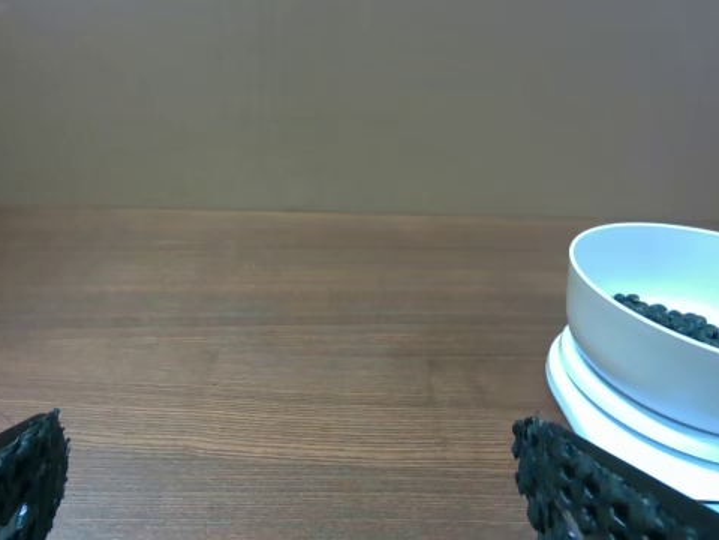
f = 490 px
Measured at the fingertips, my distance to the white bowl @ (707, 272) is 383 millimeters.
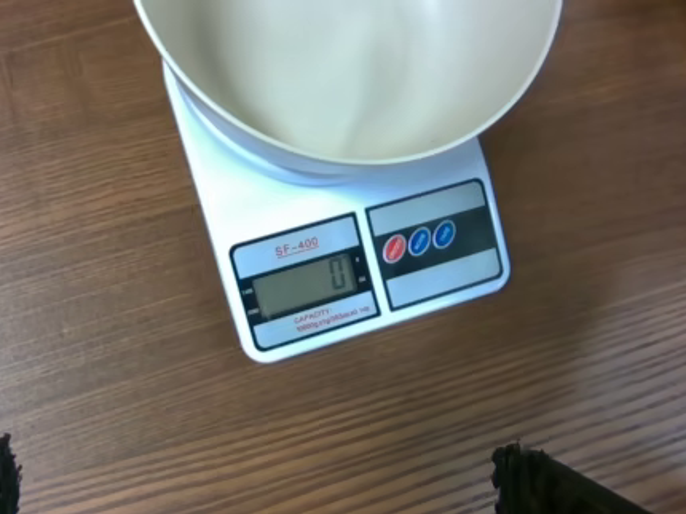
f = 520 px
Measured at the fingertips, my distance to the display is 172 millimeters.
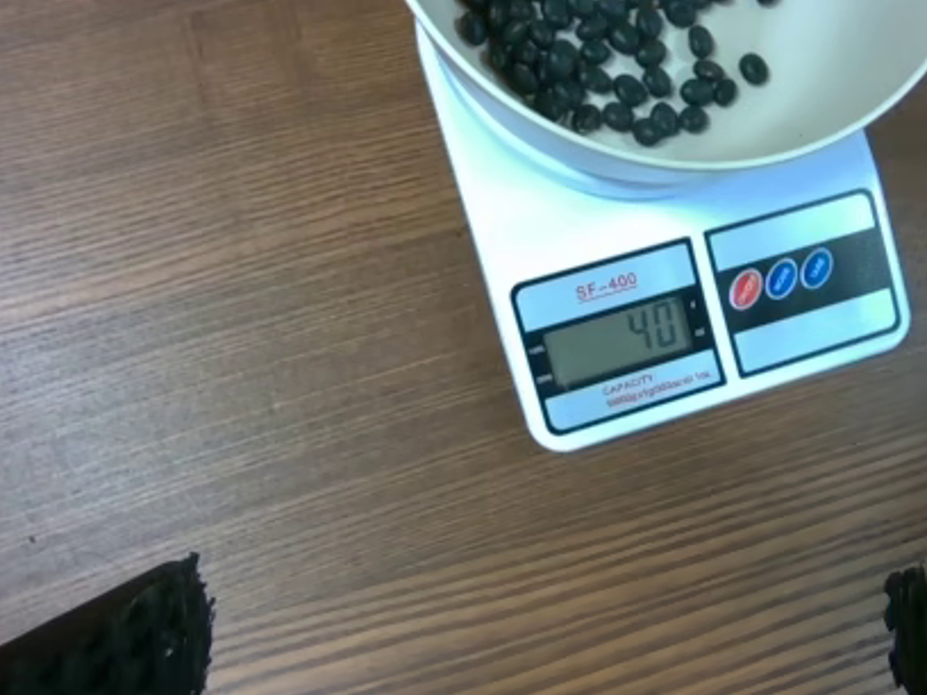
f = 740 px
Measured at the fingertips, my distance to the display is 175 millimeters.
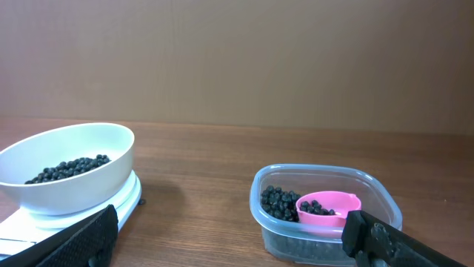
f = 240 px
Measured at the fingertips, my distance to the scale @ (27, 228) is 340 millimeters.
